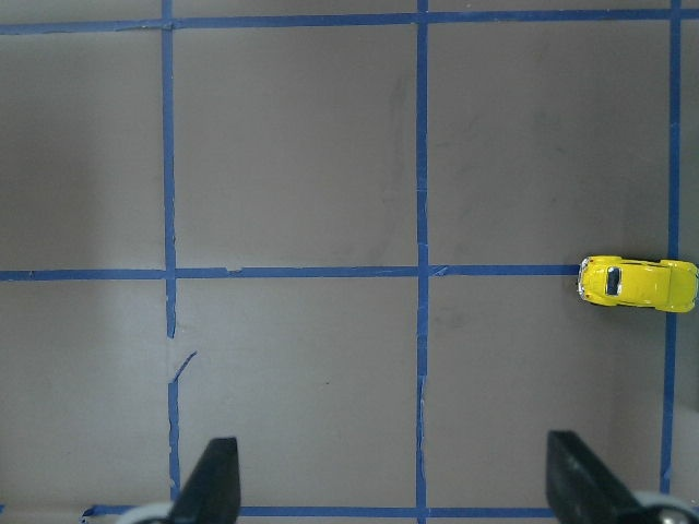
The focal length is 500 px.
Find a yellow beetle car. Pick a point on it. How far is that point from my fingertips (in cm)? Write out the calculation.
Where the fingertips would meet: at (390, 448), depth ≈ 16.0 cm
Yellow beetle car: at (609, 281), depth ≈ 45.3 cm
Ahead = object depth - fingertip depth = 45.3 - 16.0 = 29.3 cm
Right of the fingertips ≈ 21.7 cm
Down from the fingertips ≈ -4.0 cm
Total distance = √(ahead² + right² + down²) = √(29.3² + 21.7² + (-4.0)²) = 36.7 cm
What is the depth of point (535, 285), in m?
0.488
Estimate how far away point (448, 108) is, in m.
0.480
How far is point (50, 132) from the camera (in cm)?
49.1
